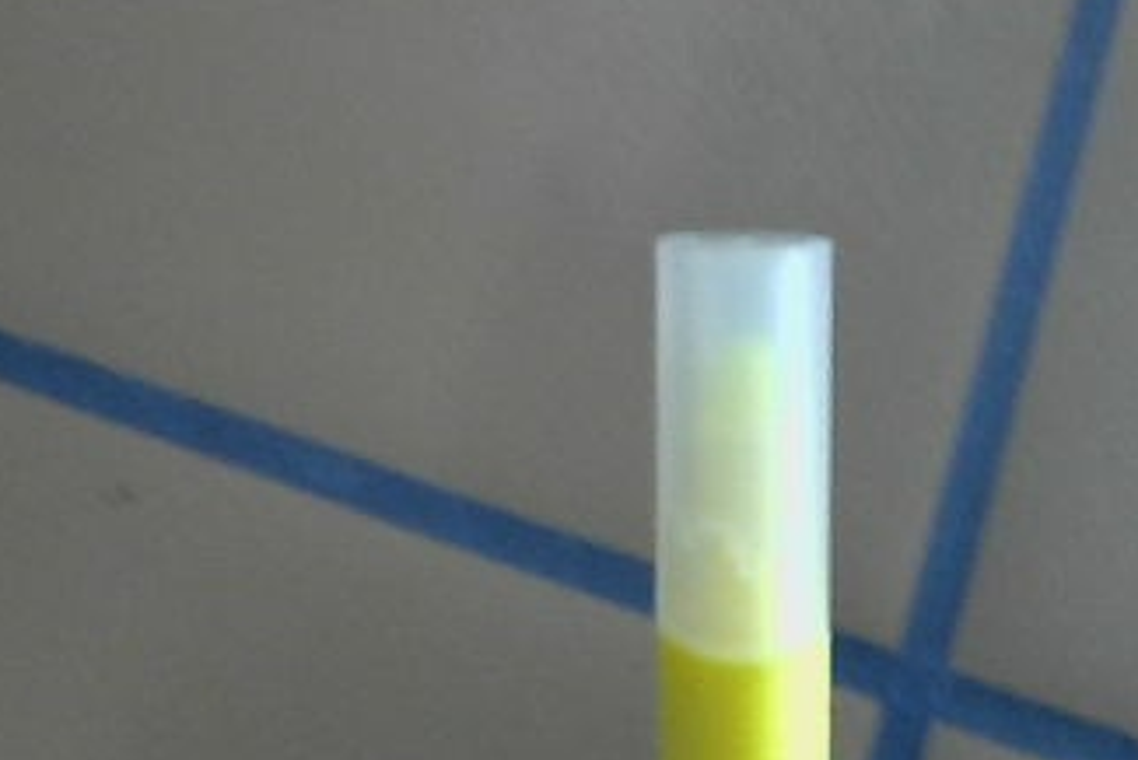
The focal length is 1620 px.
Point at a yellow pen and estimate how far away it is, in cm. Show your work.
Location: (744, 299)
Edge pixels: (660, 626), (828, 626)
Apparent size = 828 - 660 = 168 px
Real size ≈ 1.3 cm
Depth = focal length · real size / apparent size = 1620 · 1.3 / 168 = 12.5 cm
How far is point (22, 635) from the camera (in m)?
0.361
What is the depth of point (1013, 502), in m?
0.365
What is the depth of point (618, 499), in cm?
36.8
